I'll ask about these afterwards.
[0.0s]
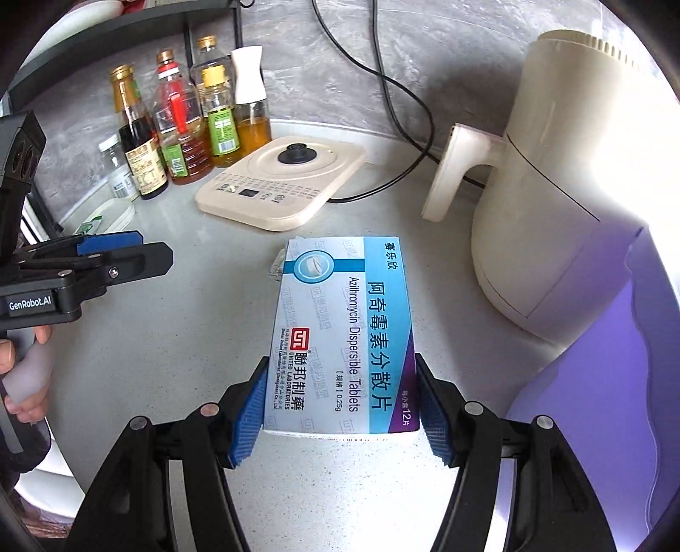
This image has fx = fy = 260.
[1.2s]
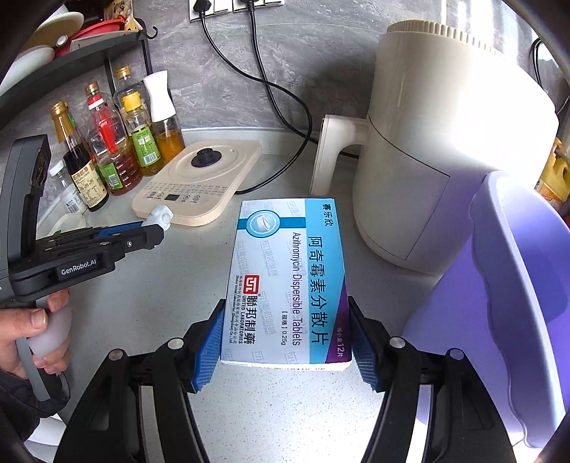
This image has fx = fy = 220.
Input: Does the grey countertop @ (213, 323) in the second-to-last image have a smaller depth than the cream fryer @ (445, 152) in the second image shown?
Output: No
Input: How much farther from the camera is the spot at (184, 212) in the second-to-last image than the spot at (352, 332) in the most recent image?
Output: 215 mm
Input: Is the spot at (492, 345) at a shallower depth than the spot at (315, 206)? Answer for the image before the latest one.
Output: Yes
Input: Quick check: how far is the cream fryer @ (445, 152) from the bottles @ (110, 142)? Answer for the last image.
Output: Approx. 480 mm
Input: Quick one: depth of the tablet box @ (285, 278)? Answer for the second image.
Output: Approx. 114 mm
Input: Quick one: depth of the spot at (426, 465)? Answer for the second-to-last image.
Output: Approx. 144 mm
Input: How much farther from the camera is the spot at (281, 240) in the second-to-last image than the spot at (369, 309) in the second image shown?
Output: 62 mm
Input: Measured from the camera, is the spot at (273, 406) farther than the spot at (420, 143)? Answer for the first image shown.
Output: No
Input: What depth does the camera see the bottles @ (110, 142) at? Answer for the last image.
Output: Approx. 271 mm
